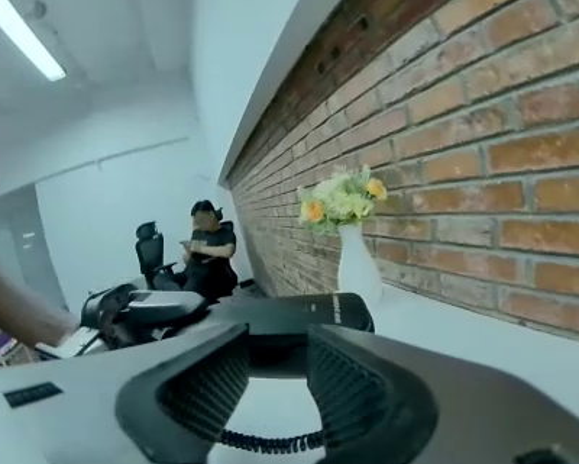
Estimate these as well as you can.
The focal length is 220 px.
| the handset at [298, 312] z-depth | 0.16 m. |
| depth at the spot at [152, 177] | 2.32 m. |
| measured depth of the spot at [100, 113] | 1.98 m. |
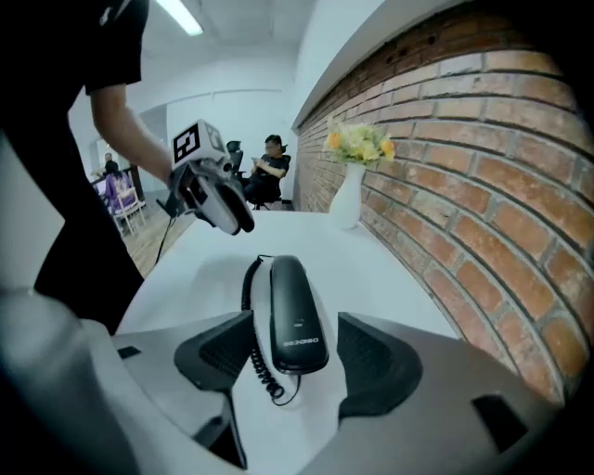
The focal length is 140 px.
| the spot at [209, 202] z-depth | 0.16 m. |
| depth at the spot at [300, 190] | 1.84 m. |
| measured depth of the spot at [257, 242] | 0.34 m. |
